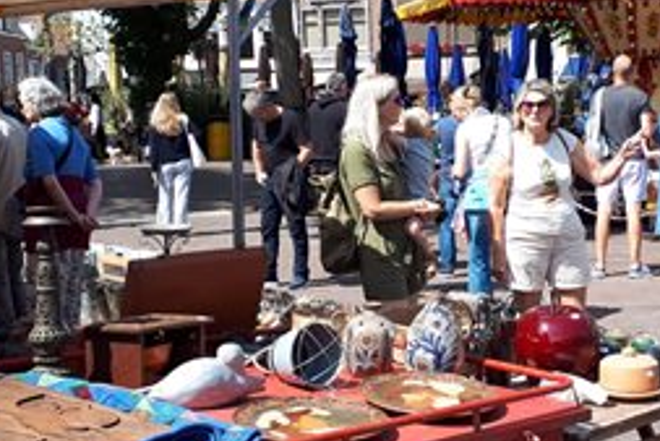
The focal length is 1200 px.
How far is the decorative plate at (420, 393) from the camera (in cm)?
335.7
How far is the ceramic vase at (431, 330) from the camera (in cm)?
377.6
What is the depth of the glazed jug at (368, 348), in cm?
378.5
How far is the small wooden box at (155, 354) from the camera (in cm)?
366.6
